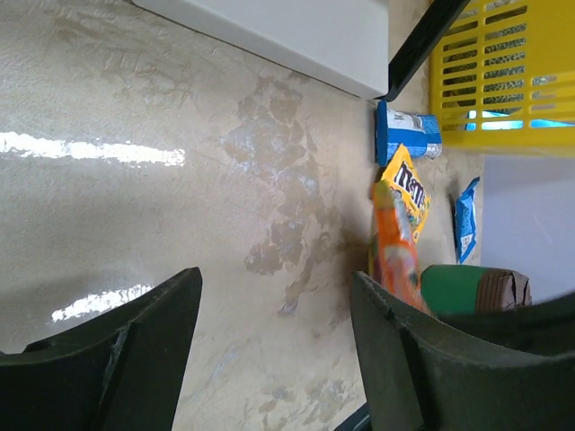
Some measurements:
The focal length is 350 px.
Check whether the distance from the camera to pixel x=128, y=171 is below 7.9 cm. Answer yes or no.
no
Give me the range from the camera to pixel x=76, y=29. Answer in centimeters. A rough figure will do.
16 cm
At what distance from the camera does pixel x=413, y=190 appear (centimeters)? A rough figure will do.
39 cm
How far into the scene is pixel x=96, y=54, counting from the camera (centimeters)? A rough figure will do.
17 cm
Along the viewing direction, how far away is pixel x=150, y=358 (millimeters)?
94 mm
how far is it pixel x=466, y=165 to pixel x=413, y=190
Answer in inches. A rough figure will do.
10 in
